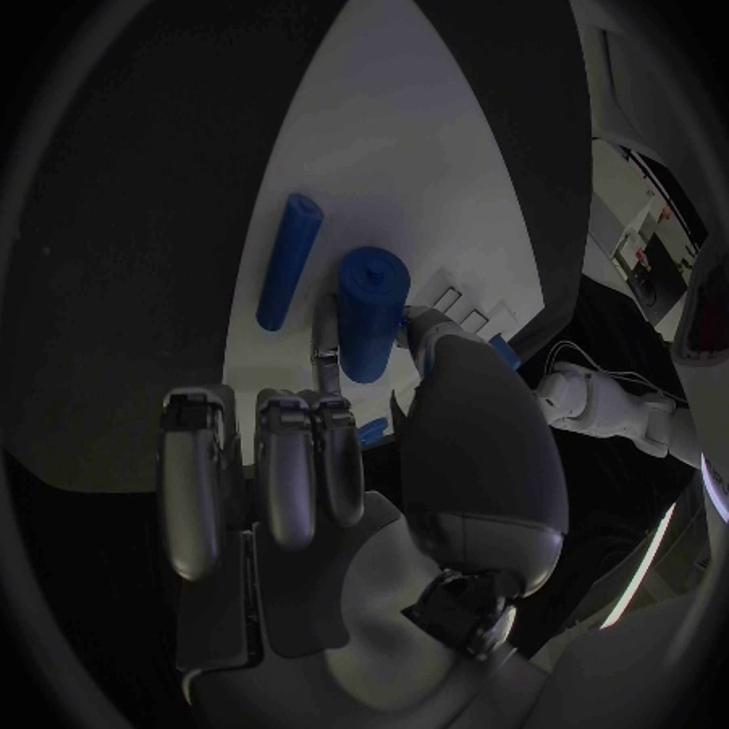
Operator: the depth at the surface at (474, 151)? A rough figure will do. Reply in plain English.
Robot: The depth of the surface at (474, 151) is 8 cm.
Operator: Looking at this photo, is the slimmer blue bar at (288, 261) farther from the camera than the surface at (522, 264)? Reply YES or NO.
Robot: NO
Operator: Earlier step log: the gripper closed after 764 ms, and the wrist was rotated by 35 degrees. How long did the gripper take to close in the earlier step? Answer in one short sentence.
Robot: The gripper closed after 764 ms.
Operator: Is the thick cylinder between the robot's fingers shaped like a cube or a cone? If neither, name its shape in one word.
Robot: Cylinder
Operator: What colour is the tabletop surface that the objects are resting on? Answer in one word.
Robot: White
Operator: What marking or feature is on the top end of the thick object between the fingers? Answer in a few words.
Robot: A small raised knob
